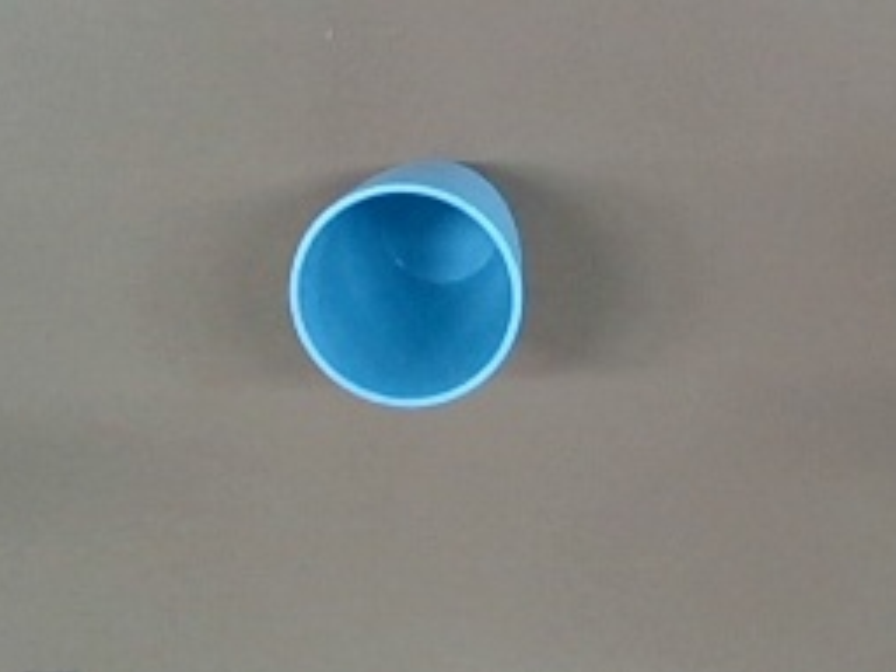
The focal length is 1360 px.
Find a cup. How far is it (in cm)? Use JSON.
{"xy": [411, 264], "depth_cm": 55.9}
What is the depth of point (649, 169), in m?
0.550
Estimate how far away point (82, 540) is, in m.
0.593
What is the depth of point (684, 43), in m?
0.538
